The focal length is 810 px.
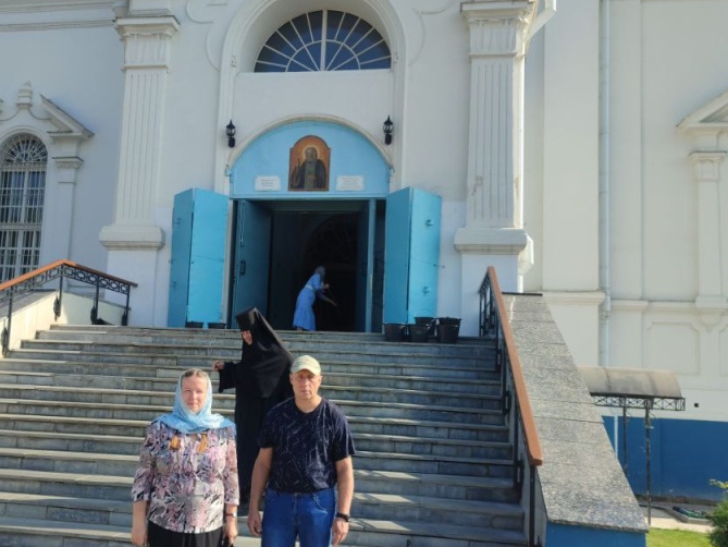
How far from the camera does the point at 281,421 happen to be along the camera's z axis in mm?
4630

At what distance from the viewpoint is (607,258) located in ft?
47.2

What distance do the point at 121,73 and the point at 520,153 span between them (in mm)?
8212

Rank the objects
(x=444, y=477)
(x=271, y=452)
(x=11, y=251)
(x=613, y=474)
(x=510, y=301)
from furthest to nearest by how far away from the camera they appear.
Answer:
(x=11, y=251) > (x=510, y=301) > (x=444, y=477) > (x=613, y=474) > (x=271, y=452)

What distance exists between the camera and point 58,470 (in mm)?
7389

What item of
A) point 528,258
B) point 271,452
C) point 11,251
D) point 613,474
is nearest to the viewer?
point 271,452

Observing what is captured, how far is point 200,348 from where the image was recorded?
10.0 meters

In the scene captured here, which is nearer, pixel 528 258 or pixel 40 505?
pixel 40 505

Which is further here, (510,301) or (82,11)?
(82,11)

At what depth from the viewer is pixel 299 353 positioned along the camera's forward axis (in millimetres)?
9983

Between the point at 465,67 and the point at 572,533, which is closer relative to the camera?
the point at 572,533

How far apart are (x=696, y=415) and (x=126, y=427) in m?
9.80

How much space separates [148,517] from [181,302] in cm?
826

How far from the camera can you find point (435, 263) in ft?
40.5

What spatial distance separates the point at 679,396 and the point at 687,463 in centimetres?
235

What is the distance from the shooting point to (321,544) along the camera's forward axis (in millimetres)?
4496

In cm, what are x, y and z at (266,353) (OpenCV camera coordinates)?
(-73, 59, 598)

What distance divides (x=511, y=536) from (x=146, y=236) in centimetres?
859

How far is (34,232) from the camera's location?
52.7ft

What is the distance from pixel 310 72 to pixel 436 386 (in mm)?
6663

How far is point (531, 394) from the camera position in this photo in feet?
22.8

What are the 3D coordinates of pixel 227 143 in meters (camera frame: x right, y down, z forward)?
(-2.25, -2.14, 13.30)

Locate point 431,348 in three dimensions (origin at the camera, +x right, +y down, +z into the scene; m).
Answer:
(0.82, 0.92, 10.05)
